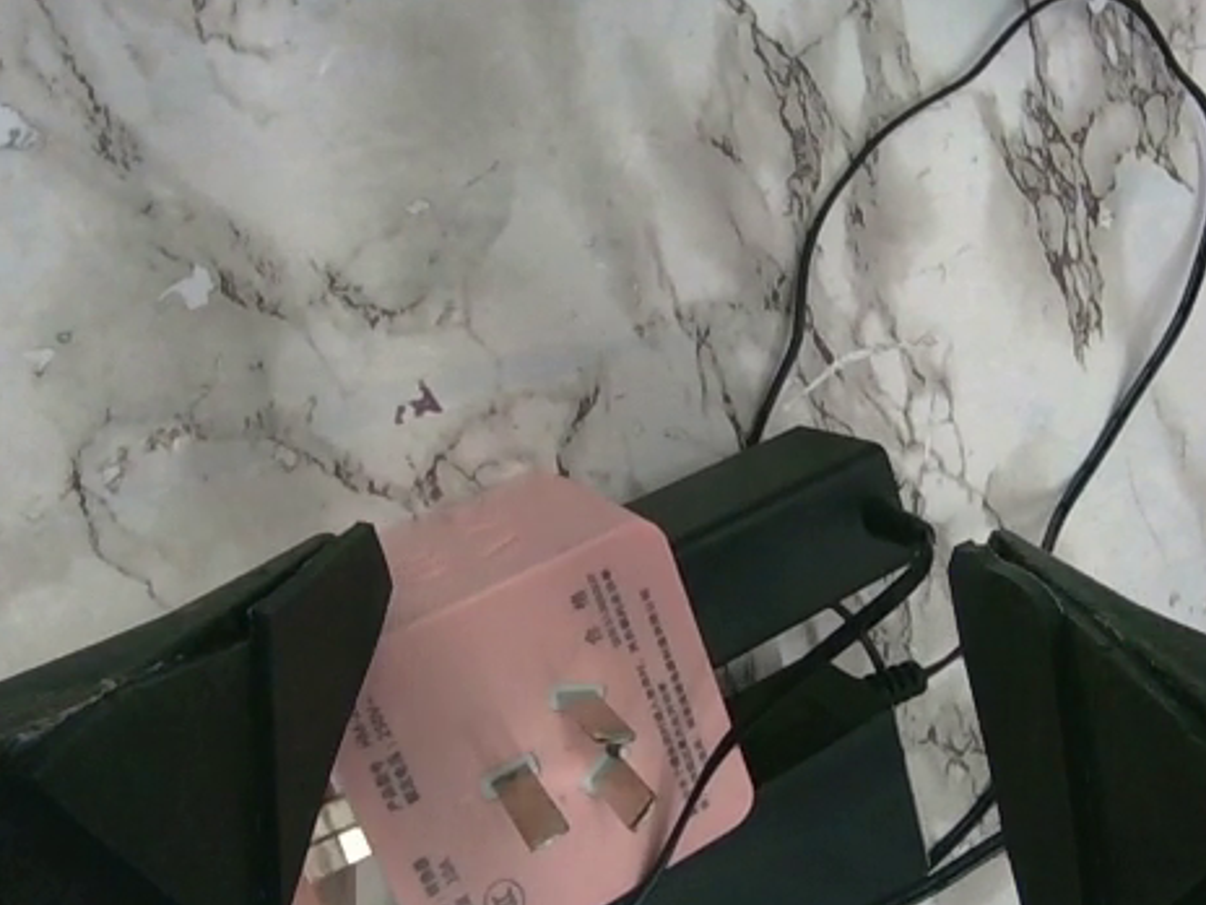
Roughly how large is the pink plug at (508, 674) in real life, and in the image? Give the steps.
True span ~ 7.9 cm
Endpoints: (432, 515), (614, 897)
Apparent span = sqrt((614 - 432)**2 + (897 - 515)**2) = 423 px
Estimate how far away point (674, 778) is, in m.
0.169
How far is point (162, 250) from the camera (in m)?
0.183
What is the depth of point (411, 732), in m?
0.151
